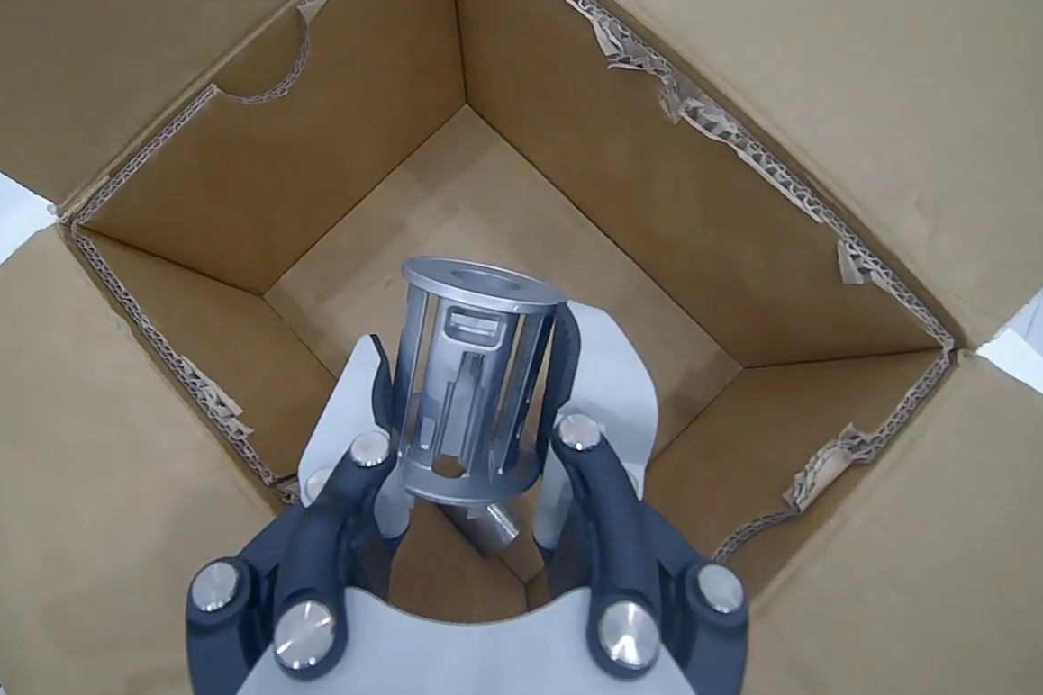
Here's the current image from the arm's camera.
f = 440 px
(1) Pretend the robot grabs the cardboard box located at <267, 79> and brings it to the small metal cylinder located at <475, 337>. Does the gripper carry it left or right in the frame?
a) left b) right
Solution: b)
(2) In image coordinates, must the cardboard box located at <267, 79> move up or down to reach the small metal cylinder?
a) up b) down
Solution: b)
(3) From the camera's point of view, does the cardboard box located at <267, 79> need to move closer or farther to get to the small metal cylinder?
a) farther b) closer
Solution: b)
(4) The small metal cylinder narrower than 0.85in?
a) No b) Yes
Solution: a)
